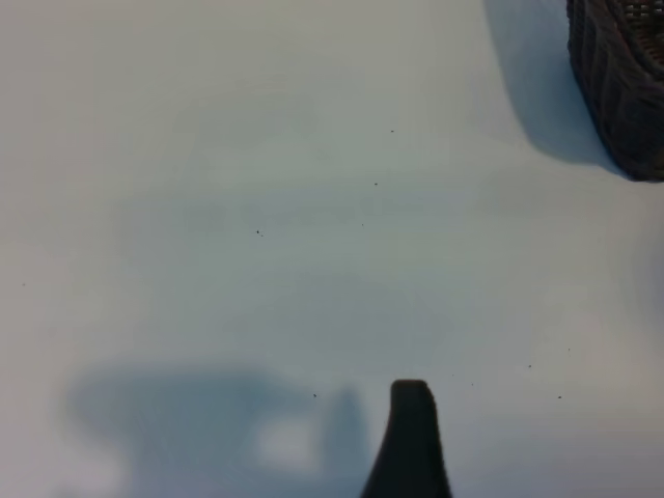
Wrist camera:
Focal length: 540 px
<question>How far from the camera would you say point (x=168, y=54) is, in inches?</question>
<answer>16.7 in.</answer>
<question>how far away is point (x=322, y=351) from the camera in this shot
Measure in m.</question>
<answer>0.306 m.</answer>
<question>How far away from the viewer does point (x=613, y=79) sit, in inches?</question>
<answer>12.9 in.</answer>
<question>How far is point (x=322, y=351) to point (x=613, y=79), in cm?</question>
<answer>24.0 cm.</answer>
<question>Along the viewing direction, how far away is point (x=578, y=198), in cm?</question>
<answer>35.7 cm.</answer>
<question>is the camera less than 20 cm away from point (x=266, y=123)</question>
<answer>Nope.</answer>
